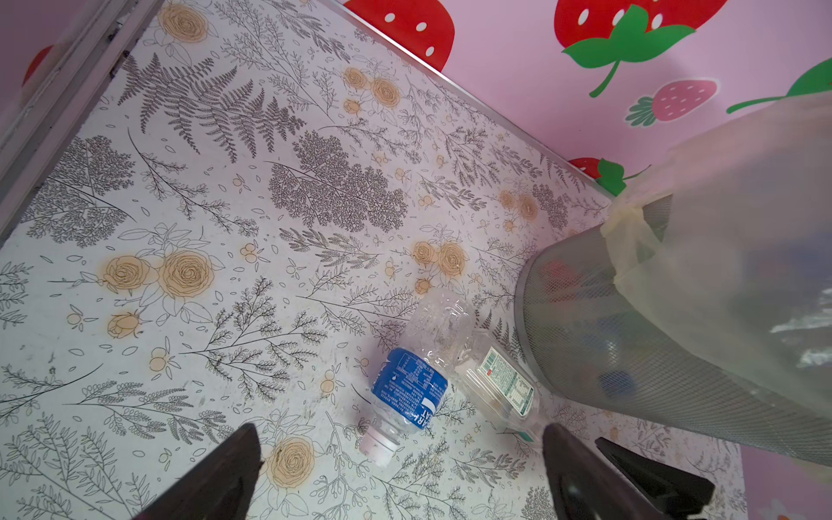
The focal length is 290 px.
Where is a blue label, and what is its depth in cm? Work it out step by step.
Pixel: (411, 387)
Endpoints: (382, 366), (438, 406)
Size in the image = √((438 − 382)² + (406 − 366)²) = 69 px
Real size ≈ 6.0 cm
Depth = focal length × real size / size in the image = 290 × 6.0 / 69 = 25.2 cm
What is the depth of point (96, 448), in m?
0.213
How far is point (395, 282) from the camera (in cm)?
33.7
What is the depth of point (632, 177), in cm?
54.8
